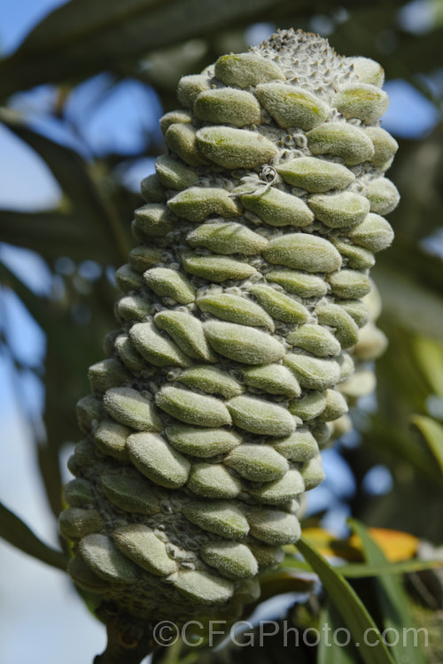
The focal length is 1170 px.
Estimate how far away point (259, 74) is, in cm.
26.5
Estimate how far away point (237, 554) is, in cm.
26.0
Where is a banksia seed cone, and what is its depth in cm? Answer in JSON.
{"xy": [233, 331], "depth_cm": 25.7}
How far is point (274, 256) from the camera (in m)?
0.26
